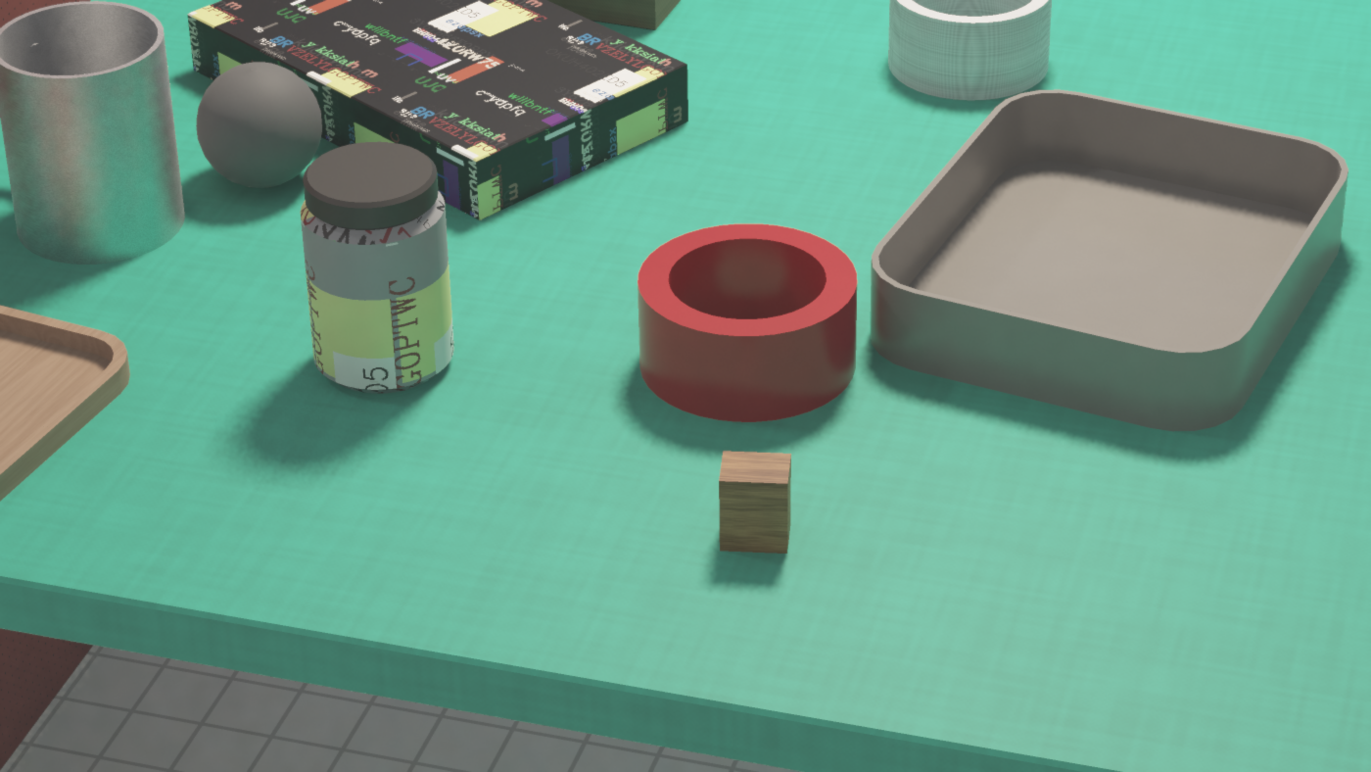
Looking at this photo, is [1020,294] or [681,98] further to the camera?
[681,98]

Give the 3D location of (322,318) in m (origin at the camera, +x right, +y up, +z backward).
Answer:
(-0.173, 0.032, -1.522)

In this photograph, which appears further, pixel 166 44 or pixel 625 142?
pixel 166 44

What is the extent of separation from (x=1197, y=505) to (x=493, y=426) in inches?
13.07

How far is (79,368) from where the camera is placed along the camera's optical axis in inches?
61.28

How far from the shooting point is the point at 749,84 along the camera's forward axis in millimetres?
1805

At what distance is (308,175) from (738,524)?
10.68 inches

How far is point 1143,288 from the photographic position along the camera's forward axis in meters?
1.605

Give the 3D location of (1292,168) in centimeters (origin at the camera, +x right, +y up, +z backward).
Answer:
(31.6, 11.3, -165.9)

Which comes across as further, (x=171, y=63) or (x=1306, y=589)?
(x=171, y=63)

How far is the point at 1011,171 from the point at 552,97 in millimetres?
249

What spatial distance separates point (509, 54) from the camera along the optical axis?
176.0 centimetres

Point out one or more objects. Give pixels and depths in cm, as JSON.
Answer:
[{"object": "tray", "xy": [1110, 259], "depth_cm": 163.0}, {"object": "jar", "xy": [377, 266], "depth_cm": 149.4}]

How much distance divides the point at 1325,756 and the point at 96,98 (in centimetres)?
69.7

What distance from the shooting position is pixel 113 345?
1555 millimetres

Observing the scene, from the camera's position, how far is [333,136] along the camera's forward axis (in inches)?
68.86

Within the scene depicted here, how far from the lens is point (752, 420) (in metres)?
1.513

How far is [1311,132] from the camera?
174.7 cm
